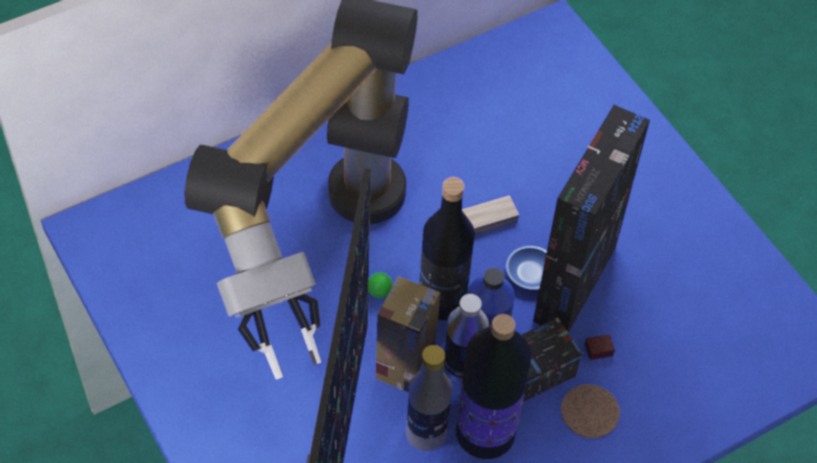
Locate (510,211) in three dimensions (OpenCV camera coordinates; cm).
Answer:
(16.4, -3.2, 236.7)

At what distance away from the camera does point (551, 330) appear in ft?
7.163

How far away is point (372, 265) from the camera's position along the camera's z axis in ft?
7.628

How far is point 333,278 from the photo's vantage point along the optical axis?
2310 mm

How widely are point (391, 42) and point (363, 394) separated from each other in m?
0.524

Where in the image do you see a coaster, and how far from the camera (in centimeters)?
(590,411), 218.7 centimeters

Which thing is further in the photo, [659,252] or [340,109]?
[659,252]

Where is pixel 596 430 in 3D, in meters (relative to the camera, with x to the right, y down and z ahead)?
(0.278, 0.294, 2.170)

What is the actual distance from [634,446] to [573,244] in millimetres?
327

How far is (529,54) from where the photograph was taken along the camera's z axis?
2585mm

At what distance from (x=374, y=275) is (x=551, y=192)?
1.143 feet

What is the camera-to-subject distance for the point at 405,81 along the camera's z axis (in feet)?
8.336

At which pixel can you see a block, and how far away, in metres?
[492,214], 2.363 metres

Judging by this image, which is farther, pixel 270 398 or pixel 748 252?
pixel 748 252

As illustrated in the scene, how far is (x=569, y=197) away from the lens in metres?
2.006

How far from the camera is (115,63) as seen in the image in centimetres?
217.7

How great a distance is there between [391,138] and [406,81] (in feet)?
1.192

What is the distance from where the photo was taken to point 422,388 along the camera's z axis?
2018 millimetres

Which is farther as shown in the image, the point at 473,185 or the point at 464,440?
the point at 473,185
